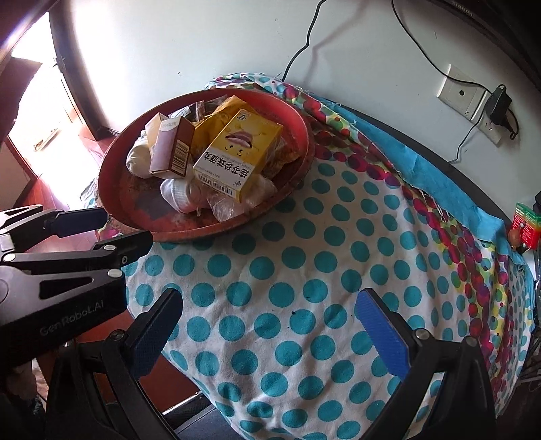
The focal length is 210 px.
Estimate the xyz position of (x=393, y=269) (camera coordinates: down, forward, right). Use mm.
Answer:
(45, 204, 141)

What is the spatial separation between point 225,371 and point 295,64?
550 millimetres

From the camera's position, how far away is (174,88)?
1.908 feet

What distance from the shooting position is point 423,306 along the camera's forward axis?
178 millimetres

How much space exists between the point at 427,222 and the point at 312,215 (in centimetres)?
17.8

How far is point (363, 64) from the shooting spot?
28.3 cm

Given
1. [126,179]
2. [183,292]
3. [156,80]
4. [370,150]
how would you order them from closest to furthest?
[183,292]
[126,179]
[370,150]
[156,80]

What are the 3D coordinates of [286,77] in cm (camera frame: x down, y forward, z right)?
(-36.2, 39.5, 4.0)

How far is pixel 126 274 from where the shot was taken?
0.195 metres

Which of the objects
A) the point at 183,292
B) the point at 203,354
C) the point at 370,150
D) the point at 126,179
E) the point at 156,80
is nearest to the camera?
the point at 203,354

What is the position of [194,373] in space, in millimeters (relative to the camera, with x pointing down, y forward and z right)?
(134, 153, -71)

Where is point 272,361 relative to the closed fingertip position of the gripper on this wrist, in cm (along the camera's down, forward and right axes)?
(8.1, 3.2, 0.2)

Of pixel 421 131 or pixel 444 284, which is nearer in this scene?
pixel 444 284

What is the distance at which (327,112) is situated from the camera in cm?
31.6

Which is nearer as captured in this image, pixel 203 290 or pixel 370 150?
pixel 203 290

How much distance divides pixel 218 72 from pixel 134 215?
495 millimetres

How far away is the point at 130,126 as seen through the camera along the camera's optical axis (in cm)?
27.7

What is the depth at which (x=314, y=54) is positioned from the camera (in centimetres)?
31.6

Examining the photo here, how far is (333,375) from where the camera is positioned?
6.01 inches

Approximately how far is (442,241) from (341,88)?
360 millimetres

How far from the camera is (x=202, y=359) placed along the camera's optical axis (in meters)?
0.159

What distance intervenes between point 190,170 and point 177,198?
1.28 inches

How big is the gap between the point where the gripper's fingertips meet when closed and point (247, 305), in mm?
70

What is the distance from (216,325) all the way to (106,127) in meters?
2.050

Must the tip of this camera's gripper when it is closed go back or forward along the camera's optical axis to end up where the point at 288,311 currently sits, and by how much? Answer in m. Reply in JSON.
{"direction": "forward", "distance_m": 0.055}

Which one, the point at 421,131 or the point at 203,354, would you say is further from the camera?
the point at 421,131

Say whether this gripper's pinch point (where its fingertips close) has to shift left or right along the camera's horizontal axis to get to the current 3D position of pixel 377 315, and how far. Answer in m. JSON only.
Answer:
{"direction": "right", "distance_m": 0.049}
